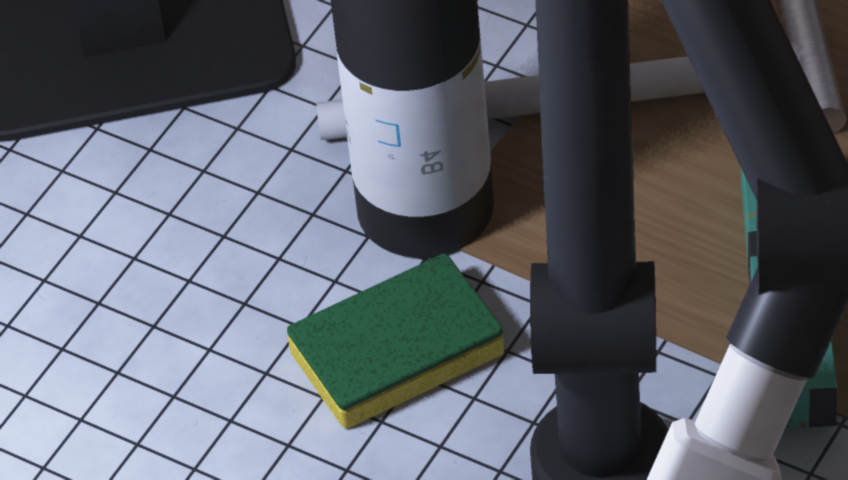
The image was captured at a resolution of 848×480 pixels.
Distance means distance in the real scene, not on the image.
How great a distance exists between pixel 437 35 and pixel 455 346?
0.198 meters

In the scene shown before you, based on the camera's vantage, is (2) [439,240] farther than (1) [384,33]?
Yes

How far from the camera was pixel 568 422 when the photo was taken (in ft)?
7.111

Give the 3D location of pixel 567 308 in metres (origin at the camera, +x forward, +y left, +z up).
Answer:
(2.091, -0.080, -0.038)

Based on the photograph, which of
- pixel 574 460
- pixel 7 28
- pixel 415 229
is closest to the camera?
pixel 574 460

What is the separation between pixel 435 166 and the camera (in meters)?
2.294

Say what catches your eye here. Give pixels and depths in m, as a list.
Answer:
- sponge (395, 340): 2.285 m

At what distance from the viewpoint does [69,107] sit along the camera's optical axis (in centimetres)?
245.2

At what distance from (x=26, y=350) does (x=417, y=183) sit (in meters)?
0.267

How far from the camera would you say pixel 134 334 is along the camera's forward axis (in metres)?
2.336

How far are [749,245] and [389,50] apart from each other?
263mm

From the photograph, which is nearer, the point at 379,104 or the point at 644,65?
the point at 379,104

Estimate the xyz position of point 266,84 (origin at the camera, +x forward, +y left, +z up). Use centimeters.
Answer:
(245.6, 10.4, 10.2)

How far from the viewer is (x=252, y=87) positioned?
2.455 metres

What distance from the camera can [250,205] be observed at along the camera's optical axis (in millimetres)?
2399

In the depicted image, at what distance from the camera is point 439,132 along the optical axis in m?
2.272

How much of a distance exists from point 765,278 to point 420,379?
444 mm

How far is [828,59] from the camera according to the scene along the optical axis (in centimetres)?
241.4
